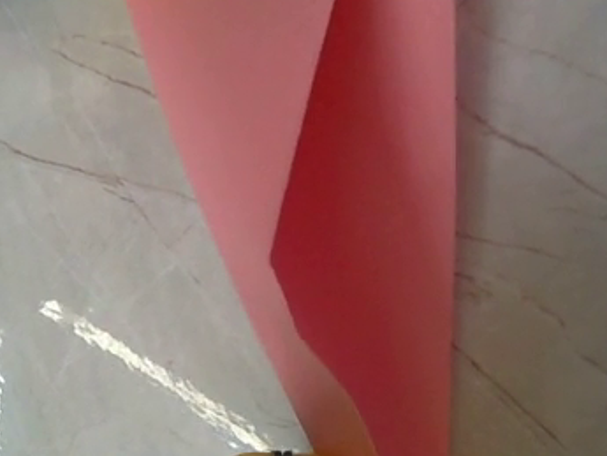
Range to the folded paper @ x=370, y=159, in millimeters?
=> 77 millimeters
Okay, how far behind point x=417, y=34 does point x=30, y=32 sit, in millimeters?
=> 28 millimeters
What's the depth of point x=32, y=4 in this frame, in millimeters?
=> 96 millimeters
